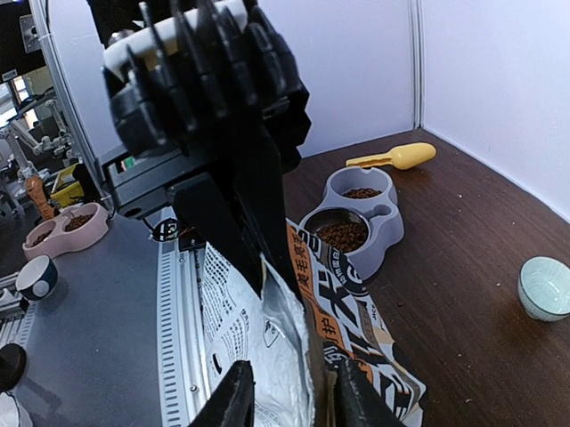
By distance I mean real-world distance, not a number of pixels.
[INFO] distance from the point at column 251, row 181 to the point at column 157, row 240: 23.2 inches
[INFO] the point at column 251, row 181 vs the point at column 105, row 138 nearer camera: the point at column 251, row 181
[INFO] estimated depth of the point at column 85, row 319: 18.2 inches
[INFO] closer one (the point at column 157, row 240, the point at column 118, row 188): the point at column 118, row 188
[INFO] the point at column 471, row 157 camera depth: 28.6 inches
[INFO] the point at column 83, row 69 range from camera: 22.7 inches
